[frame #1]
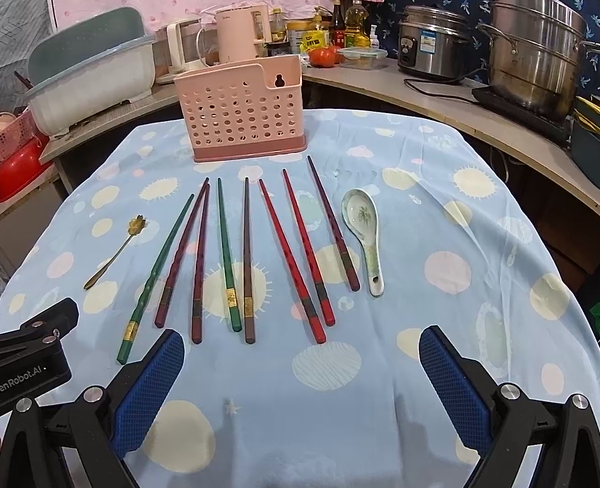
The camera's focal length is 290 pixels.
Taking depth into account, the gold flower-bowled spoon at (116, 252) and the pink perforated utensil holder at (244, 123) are 0.255m apart.
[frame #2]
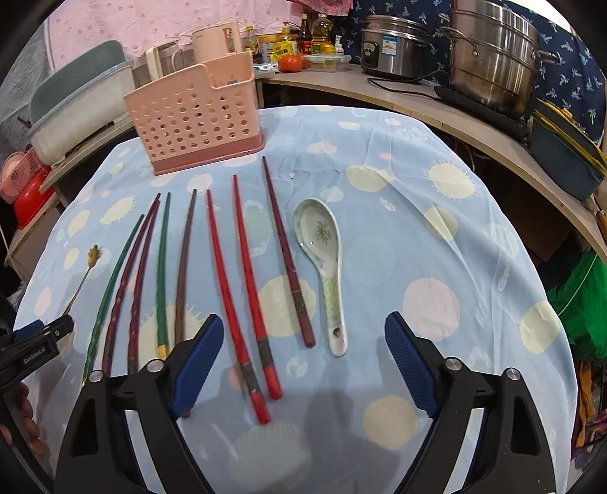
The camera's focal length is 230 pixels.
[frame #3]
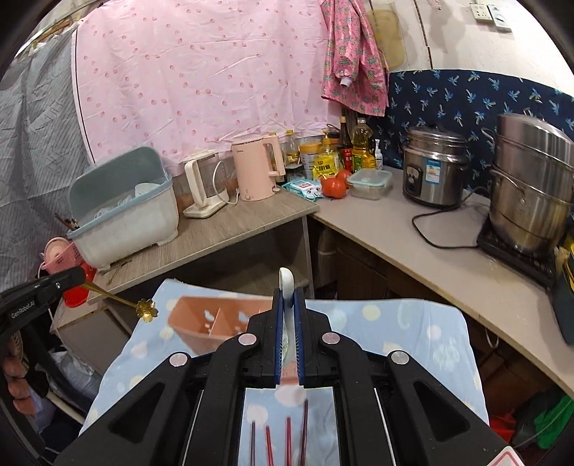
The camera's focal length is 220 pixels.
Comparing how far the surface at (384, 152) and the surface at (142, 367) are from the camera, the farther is the surface at (384, 152).
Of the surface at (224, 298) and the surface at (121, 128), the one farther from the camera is the surface at (121, 128).
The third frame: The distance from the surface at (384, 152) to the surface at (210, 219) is 0.979m.
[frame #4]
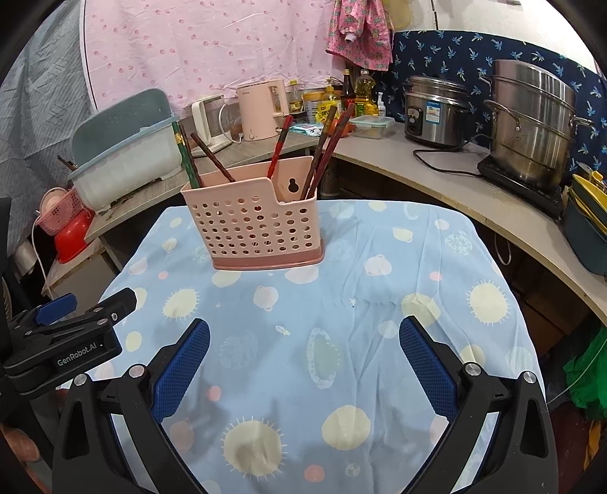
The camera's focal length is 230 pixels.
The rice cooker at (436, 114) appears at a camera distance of 0.589m.
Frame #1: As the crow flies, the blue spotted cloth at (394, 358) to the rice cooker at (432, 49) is 0.926m.
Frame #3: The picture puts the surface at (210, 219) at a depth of 0.741m.
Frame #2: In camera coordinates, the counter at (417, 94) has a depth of 0.483m.
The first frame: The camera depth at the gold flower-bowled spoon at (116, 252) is 0.297m.
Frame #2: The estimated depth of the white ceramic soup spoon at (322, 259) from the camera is 0.184m.
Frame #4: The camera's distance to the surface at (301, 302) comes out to 0.304m.
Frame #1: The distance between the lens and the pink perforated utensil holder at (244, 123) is 0.402m.
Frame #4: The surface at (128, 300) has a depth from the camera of 0.143m.
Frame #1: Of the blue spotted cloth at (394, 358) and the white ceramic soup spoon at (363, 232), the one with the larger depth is the white ceramic soup spoon.
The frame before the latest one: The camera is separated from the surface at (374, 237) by 0.567m.
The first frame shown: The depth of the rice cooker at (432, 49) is 0.694m.
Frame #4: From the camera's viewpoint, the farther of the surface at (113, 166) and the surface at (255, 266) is the surface at (113, 166).
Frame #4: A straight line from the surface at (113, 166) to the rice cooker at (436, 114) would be 1.025m long.
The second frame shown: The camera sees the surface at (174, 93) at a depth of 0.211m.
